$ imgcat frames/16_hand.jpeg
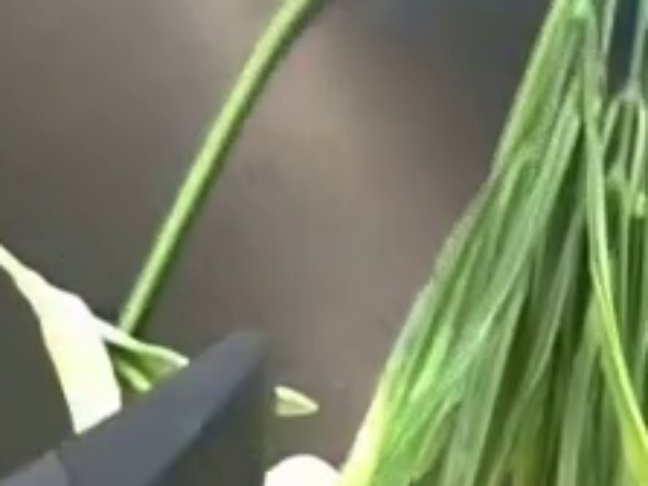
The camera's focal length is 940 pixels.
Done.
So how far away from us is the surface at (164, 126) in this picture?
33.7 cm
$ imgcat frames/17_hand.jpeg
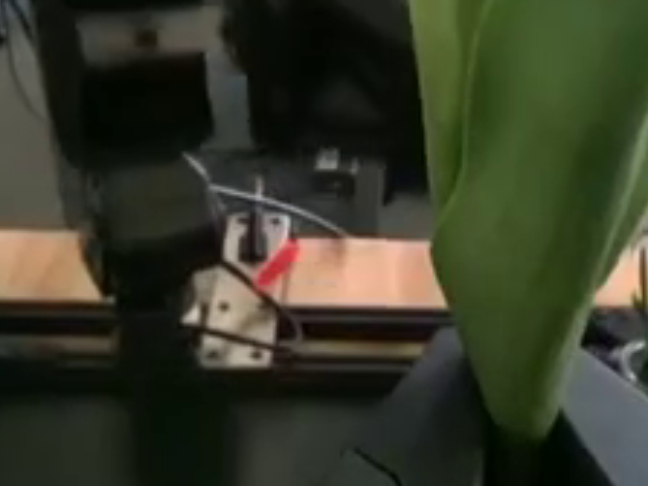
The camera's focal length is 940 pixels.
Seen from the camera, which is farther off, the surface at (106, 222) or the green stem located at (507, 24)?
the surface at (106, 222)
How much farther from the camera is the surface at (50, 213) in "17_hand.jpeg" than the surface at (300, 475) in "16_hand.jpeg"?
208.9 cm
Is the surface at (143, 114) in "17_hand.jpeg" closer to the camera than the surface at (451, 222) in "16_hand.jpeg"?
yes
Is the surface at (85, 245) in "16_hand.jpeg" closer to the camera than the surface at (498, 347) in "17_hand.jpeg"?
no
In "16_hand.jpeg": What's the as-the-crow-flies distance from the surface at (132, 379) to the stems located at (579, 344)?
16.3 cm
